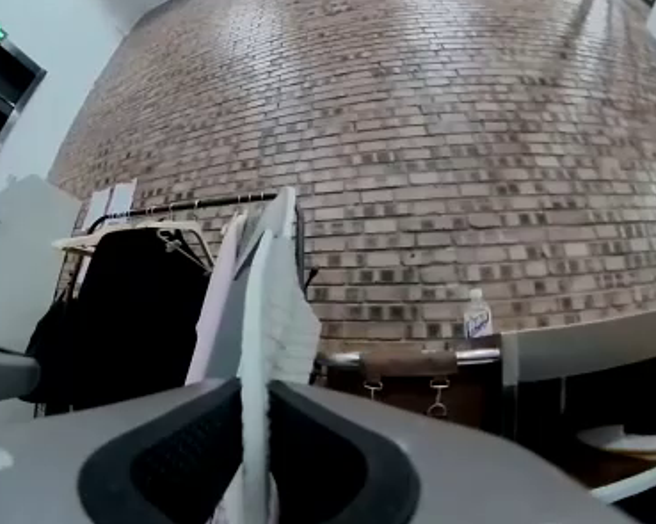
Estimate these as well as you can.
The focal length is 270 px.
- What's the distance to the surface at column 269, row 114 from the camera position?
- Around 121.7 cm
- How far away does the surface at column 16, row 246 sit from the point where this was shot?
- Around 88.0 cm
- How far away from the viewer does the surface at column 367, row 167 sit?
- Around 105.1 cm
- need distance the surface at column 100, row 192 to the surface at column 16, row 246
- Around 62.3 cm
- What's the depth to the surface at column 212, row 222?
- Around 107.4 cm
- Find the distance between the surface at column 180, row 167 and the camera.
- Around 120.2 cm
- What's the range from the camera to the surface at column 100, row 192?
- Around 125.6 cm
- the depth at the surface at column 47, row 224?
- Around 104.6 cm
